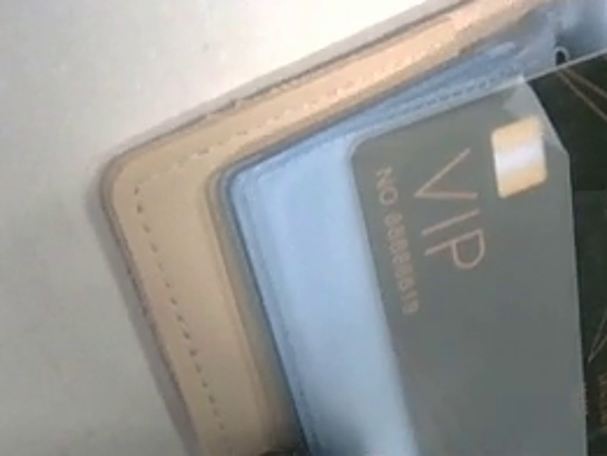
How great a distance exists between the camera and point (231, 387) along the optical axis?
0.136 meters

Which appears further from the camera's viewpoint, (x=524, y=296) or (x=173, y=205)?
(x=524, y=296)

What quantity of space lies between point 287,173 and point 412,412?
0.049 meters

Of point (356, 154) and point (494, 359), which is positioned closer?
point (356, 154)

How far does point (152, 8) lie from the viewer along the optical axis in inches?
4.62

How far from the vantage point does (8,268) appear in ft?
0.378

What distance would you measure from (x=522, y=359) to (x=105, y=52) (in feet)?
0.278

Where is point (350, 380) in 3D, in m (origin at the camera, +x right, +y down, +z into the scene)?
(0.007, 0.024, 0.143)

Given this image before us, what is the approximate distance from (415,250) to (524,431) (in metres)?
0.046

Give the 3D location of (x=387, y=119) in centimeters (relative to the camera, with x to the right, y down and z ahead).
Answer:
(1.2, -1.5, 13.3)

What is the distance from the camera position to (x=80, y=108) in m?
0.116

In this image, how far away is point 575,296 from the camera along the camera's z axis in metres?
0.154

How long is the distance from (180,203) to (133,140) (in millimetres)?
10

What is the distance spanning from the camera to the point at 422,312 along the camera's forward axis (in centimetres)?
14.4

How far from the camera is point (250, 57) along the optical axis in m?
0.127

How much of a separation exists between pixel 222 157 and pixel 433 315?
4.3 centimetres

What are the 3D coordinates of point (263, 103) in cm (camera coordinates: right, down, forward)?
(-0.5, -1.6, 12.8)

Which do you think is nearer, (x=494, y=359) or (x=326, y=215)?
(x=326, y=215)

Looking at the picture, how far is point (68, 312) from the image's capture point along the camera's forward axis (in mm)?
122

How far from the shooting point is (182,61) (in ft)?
0.399

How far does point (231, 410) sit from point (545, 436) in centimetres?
6.3
